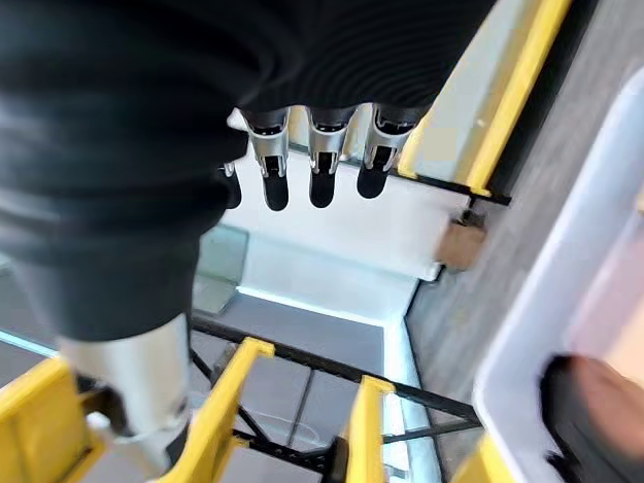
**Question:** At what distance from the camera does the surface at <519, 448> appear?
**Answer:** About 40.9 cm from the camera.

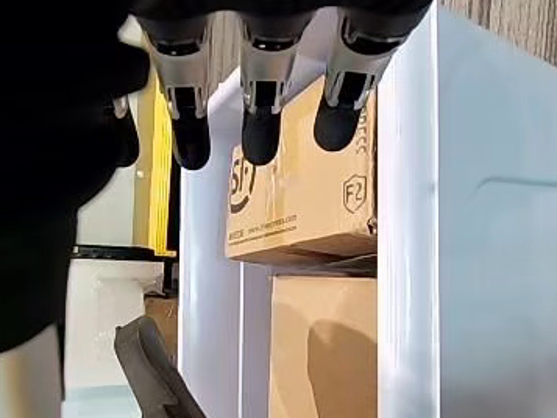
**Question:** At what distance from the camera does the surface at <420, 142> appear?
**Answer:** About 20.7 cm from the camera.

